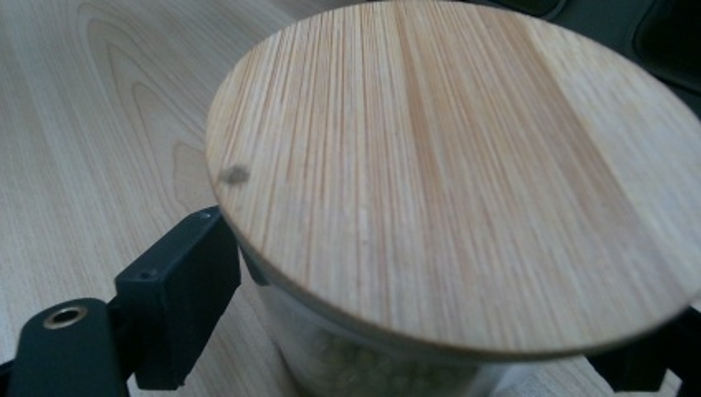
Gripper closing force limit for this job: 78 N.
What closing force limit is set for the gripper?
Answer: The gripper's closing force limit is 78 N.
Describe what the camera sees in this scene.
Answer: A clear container with a round, striped wooden lid stands on a light wood-grain surface, with small pale pieces visible inside it. Black gripper parts reach in on both sides of it. Part of a dark object shows at the top right.
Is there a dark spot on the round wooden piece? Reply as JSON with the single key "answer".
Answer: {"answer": "yes"}
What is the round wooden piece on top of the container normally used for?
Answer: Covering and closing the container
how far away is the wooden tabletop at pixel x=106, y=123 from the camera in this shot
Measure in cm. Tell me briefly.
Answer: Approximately 16.2 cm.
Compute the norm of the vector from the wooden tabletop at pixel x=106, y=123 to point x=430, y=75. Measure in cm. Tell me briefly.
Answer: Roughly 15.7 cm in a straight line.
